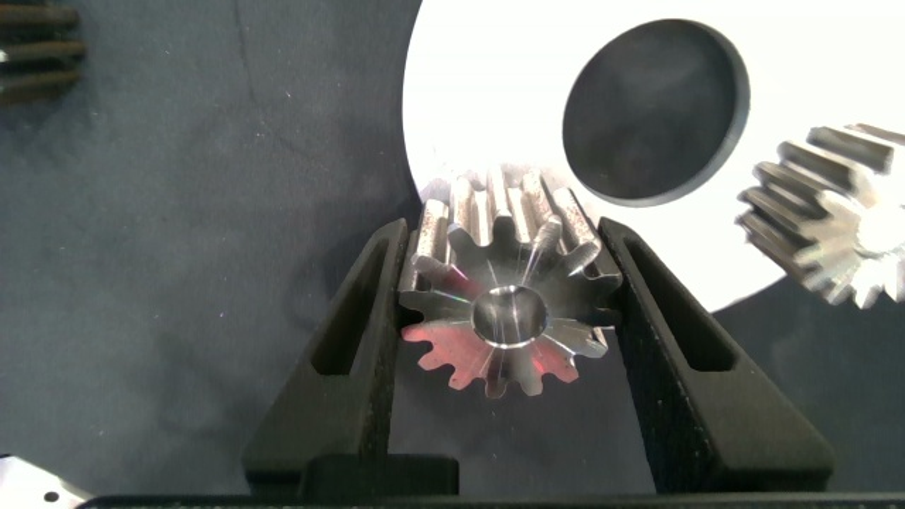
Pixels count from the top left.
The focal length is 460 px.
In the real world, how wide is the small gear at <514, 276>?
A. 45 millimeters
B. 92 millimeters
A
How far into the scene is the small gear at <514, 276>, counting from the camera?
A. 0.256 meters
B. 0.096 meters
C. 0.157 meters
B
